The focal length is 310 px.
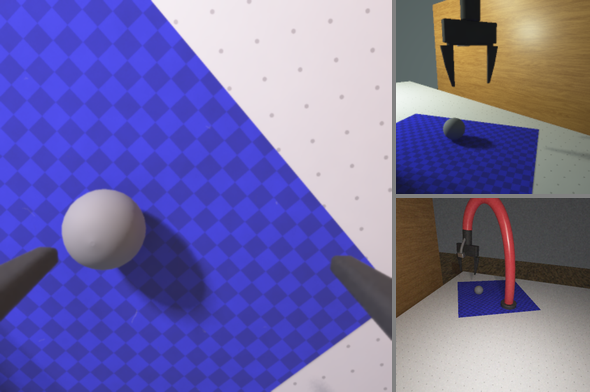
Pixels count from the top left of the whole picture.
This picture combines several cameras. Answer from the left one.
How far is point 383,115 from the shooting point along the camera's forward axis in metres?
0.23

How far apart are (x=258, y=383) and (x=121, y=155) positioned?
0.24m

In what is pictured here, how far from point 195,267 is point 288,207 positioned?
90mm

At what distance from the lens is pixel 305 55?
0.22 meters

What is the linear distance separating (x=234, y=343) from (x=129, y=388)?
4.15 inches

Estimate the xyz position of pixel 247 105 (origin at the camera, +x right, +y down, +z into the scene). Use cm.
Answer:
(3.8, -6.8, 22.9)

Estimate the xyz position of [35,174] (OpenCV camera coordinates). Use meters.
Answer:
(-0.125, -0.017, 0.238)

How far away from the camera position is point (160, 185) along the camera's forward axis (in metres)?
0.24

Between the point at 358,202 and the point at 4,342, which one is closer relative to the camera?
the point at 358,202

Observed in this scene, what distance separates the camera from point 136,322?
0.27 m

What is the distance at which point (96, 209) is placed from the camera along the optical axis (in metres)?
0.19

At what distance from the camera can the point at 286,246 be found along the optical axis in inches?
9.91

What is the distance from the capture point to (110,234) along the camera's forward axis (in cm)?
19.2

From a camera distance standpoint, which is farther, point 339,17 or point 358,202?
point 358,202

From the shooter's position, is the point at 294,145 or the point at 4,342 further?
the point at 4,342

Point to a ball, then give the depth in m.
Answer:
(103, 230), 0.191 m

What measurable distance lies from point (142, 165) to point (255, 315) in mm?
159

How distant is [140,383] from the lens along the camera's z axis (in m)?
0.28
